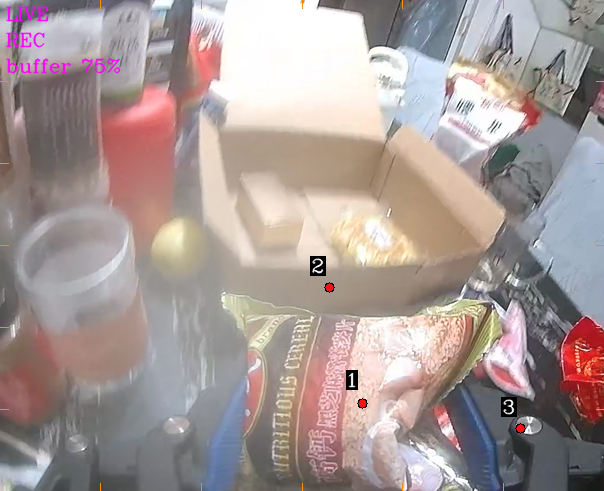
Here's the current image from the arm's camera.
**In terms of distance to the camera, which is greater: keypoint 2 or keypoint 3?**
Keypoint 2.

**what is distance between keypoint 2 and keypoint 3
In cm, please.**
About 20.5 cm.

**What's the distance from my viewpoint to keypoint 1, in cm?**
About 7.9 cm.

